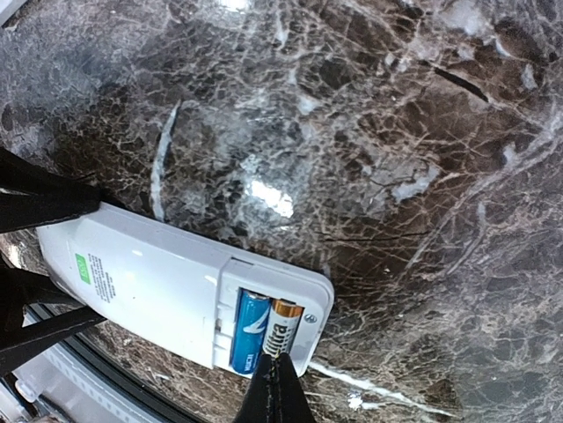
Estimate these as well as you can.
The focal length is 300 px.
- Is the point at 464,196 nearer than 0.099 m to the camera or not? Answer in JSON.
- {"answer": true}
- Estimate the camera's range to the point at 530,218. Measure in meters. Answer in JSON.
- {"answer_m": 0.070}
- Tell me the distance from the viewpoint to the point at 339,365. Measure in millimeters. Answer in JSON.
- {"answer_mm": 113}
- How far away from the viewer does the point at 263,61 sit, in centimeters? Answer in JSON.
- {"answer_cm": 7.7}
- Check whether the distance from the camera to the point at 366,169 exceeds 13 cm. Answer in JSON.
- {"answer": false}
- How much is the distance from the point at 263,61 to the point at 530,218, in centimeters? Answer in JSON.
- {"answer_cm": 9.4}
